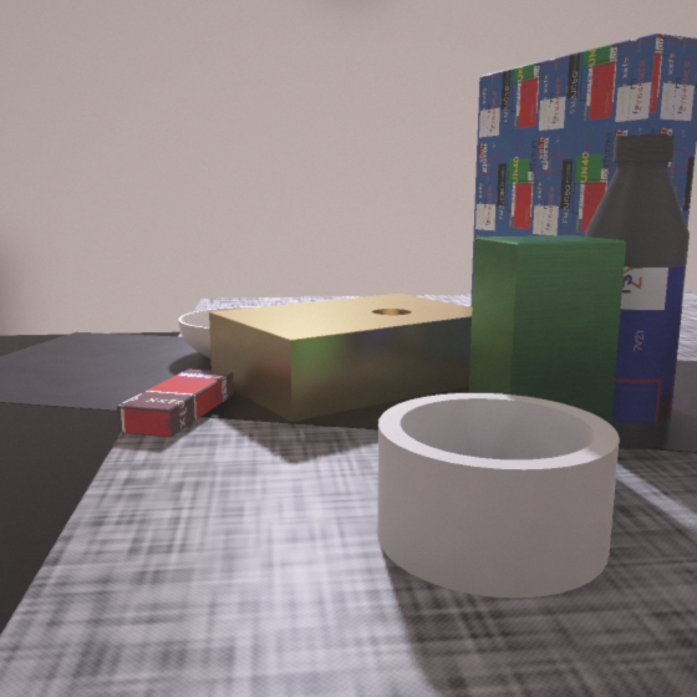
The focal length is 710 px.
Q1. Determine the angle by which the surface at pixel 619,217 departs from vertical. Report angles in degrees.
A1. around 23°

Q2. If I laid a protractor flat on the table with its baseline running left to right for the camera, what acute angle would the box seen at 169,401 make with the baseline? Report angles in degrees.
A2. around 76°

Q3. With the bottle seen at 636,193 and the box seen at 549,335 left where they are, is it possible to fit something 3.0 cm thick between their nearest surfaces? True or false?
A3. false

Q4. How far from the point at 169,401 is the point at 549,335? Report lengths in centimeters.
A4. around 22.2 cm

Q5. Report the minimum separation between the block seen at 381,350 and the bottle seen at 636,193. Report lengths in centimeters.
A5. around 9.9 cm

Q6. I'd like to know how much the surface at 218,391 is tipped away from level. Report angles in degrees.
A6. around 90°

